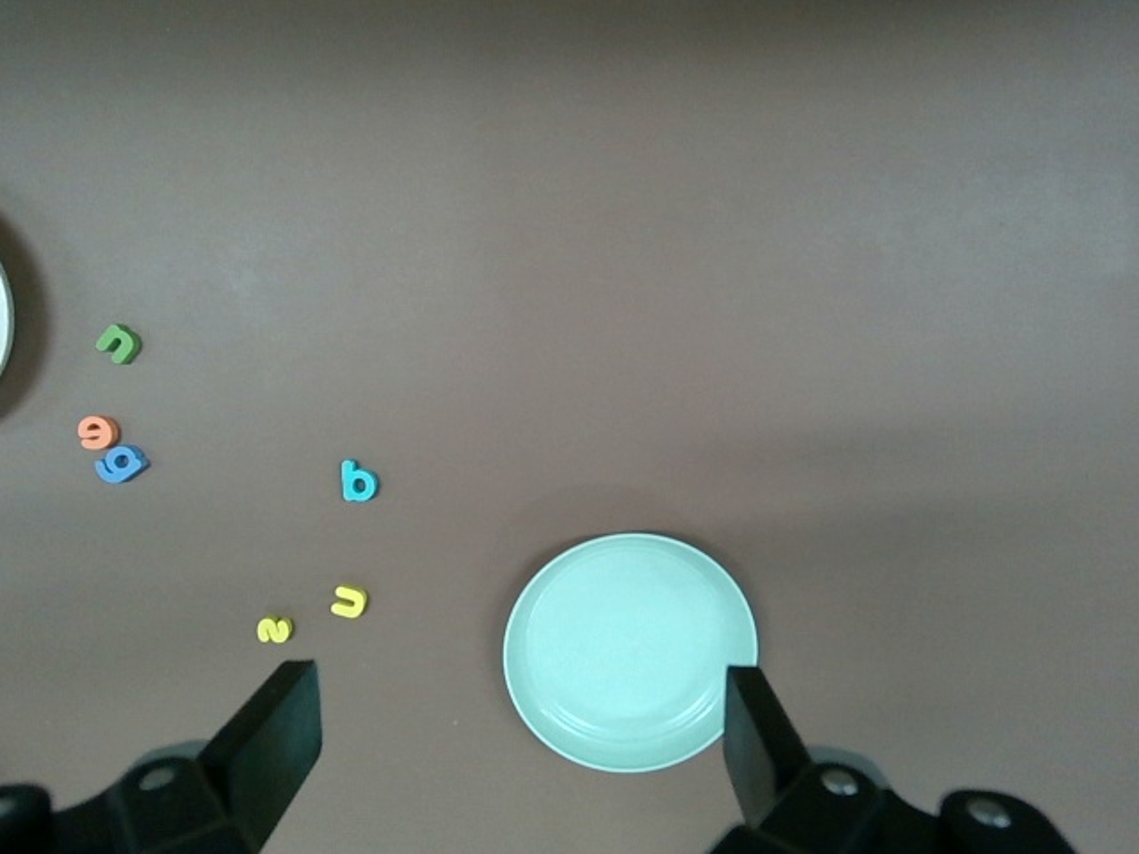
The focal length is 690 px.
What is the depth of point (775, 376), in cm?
53.1
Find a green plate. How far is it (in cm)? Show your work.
Location: (632, 652)
Edge pixels: (572, 760), (681, 542)
Apparent span = sqrt((681 - 572)^2 + (760 - 542)^2) = 244 px
Real span: about 20.0 cm
Depth = focal length * real span / apparent span = 690 * 20.0 / 244 = 56.6 cm
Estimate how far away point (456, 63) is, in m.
0.49
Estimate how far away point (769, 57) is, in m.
0.50
